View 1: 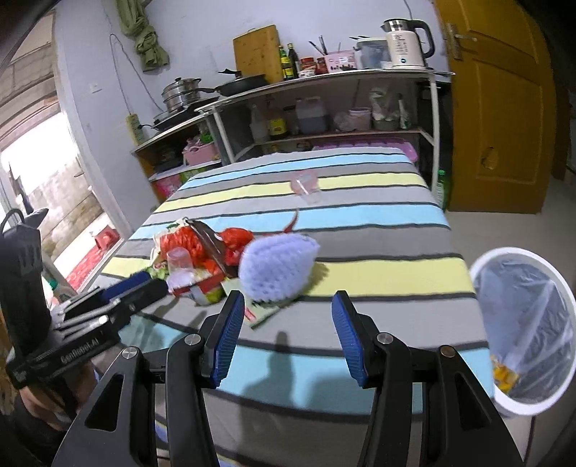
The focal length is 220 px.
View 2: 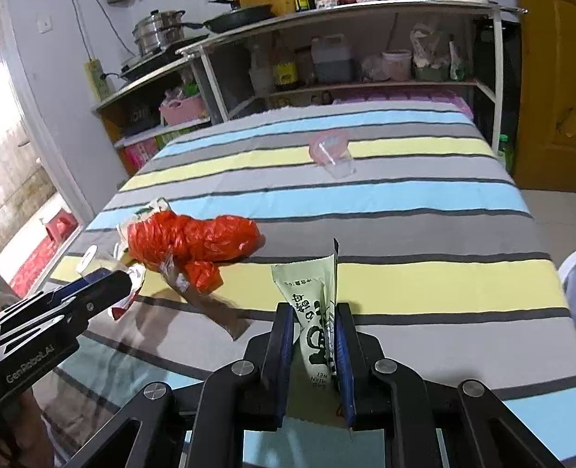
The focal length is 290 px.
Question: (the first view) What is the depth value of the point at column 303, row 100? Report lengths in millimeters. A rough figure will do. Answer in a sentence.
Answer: The z-distance from the camera to the point at column 303, row 100 is 1046mm.

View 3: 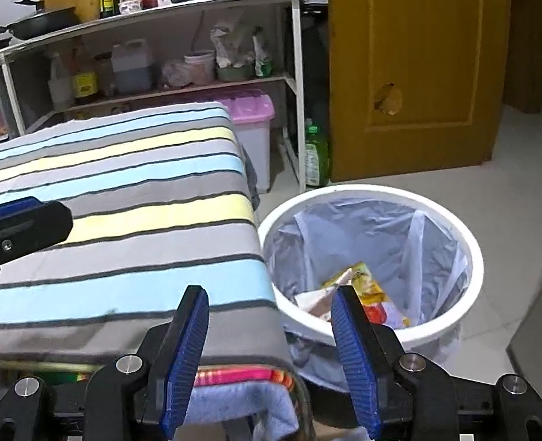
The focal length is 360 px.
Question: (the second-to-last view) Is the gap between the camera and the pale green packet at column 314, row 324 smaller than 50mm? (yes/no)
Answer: No.

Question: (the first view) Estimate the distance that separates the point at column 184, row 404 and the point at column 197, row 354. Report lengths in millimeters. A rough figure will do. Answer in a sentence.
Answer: The point at column 197, row 354 lies at a distance from the point at column 184, row 404 of about 25mm.

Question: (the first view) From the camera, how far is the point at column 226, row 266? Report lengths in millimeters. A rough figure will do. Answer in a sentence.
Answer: The estimated depth of the point at column 226, row 266 from the camera is 228mm.

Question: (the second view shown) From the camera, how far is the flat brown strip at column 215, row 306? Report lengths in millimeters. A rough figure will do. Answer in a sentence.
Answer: Along the camera's viewing axis, the flat brown strip at column 215, row 306 is 211mm out.

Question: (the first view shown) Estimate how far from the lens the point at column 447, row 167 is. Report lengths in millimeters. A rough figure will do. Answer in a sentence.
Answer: The distance between the lens and the point at column 447, row 167 is 871mm.

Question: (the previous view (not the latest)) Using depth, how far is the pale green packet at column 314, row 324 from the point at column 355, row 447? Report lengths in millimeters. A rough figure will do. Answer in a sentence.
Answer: The real-world distance between the pale green packet at column 314, row 324 and the point at column 355, row 447 is approximately 74mm.

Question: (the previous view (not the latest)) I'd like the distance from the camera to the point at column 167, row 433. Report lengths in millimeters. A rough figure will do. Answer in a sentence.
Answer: From where the picture was taken, the point at column 167, row 433 is about 57mm away.

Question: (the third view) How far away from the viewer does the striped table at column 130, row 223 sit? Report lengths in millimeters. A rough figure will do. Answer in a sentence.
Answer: Along the camera's viewing axis, the striped table at column 130, row 223 is 336mm out.

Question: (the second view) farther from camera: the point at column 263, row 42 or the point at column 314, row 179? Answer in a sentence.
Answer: Of the point at column 263, row 42 and the point at column 314, row 179, the camera is farther from the point at column 263, row 42.

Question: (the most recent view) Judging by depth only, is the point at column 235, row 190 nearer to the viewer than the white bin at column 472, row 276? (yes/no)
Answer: No.

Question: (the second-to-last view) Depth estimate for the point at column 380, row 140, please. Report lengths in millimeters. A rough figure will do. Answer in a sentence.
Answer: The point at column 380, row 140 appears at a camera distance of 340mm.

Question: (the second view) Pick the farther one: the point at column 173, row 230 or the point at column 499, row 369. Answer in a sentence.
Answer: Of the point at column 173, row 230 and the point at column 499, row 369, the more distant from the viewpoint is the point at column 173, row 230.

